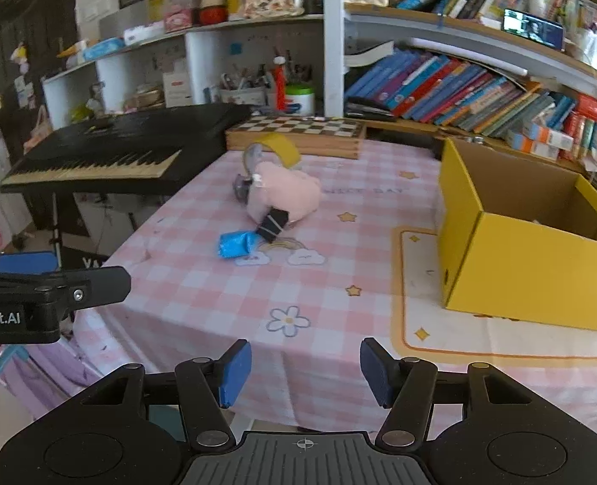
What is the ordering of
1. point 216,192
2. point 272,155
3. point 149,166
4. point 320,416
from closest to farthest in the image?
point 320,416, point 272,155, point 216,192, point 149,166

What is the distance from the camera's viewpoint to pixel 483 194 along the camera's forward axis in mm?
415

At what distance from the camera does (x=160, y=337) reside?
32.2 centimetres

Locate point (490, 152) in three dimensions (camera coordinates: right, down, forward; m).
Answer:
(0.269, -0.134, 0.377)

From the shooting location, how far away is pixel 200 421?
0.058 metres

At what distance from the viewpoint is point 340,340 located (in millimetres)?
276

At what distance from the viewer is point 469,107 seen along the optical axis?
26.73 inches

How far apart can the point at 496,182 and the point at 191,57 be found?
0.832 m

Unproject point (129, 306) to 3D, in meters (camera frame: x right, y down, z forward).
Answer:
(-0.190, 0.068, 0.313)

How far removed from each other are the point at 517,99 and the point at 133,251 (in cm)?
89.7

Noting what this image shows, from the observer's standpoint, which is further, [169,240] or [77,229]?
[77,229]

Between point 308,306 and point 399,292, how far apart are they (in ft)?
0.326

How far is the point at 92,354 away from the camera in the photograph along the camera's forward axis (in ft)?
1.268

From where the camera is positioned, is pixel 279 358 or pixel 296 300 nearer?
pixel 279 358

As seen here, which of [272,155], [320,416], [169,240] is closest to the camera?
[320,416]

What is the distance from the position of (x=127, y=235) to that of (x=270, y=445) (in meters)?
1.402

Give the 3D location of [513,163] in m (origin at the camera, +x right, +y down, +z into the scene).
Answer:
(0.308, -0.122, 0.372)

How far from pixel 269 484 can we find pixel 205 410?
3.0 centimetres

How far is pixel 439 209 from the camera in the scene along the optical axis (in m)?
0.404

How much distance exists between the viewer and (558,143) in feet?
1.919

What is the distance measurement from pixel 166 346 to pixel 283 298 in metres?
0.150

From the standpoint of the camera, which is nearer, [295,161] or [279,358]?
[279,358]

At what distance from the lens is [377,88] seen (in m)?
0.726
